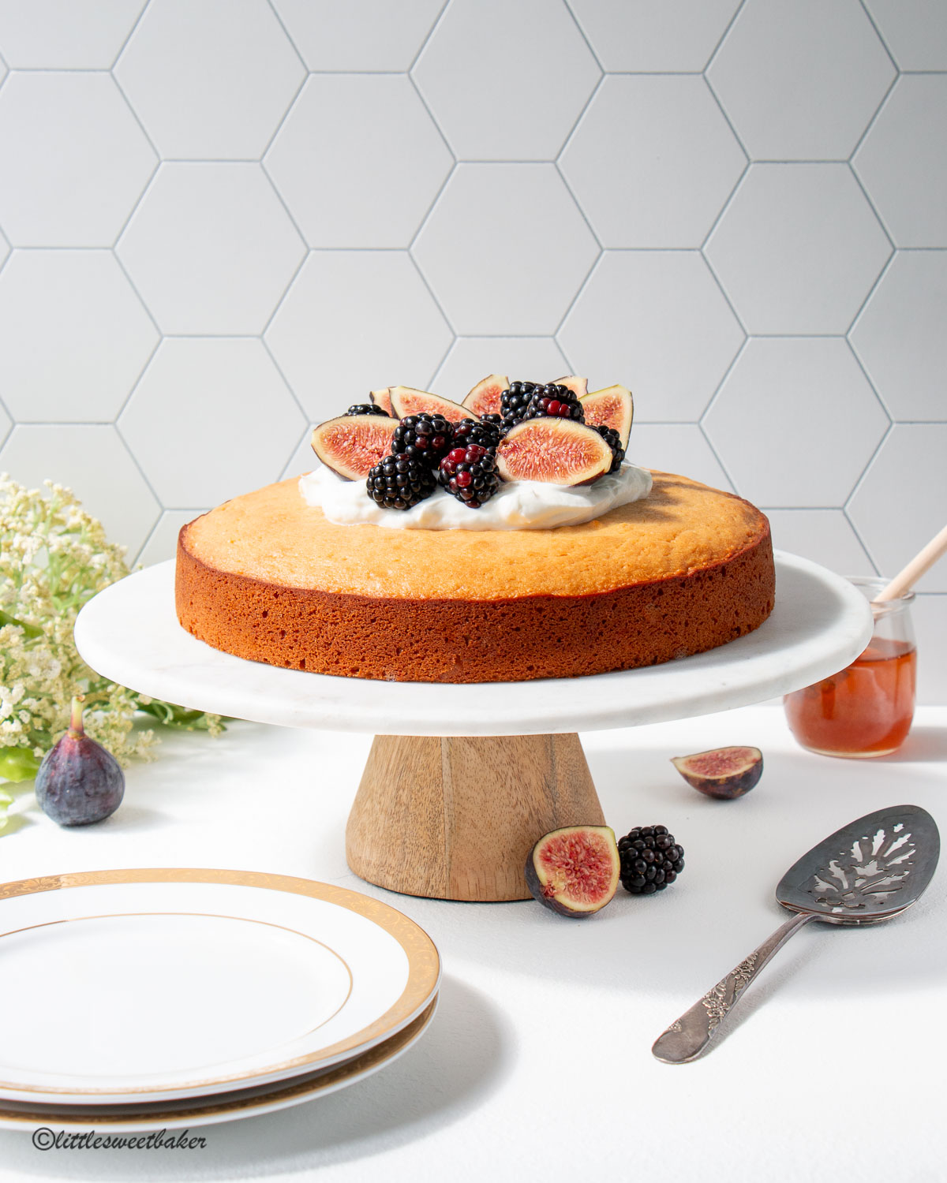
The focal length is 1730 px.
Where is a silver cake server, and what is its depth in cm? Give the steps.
Pixel: (829, 896)
Edges: (656, 1054), (928, 813)
Apparent size = √((928 − 656)² + (1054 − 813)²) = 363 px
True size ≈ 13.8 cm
Depth = focal length × true size ÷ apparent size = 1730 × 13.8 ÷ 363 = 65.8 cm
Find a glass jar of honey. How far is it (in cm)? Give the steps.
Pixel: (864, 690)
Edges: (826, 754), (911, 593)
Apparent size = √((911 − 826)² + (754 − 593)²) = 182 px
True size ≈ 8.6 cm
Depth = focal length × true size ÷ apparent size = 1730 × 8.6 ÷ 182 = 81.7 cm
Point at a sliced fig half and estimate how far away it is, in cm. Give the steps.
Pixel: (553, 452)
Edges: (496, 451), (611, 454)
Apparent size = √((611 − 496)² + (454 − 451)²) = 115 px
True size ≈ 4.3 cm
Depth = focal length × true size ÷ apparent size = 1730 × 4.3 ÷ 115 = 64.7 cm
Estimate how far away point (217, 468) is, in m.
0.937
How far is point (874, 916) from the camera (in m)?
0.632
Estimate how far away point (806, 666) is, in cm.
60.3
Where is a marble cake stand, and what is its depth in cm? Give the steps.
Pixel: (473, 736)
Edges: (99, 671), (863, 647)
Apparent size = √((863 − 99)² + (671 − 647)²) = 764 px
True size ≈ 29.1 cm
Depth = focal length × true size ÷ apparent size = 1730 × 29.1 ÷ 764 = 65.9 cm
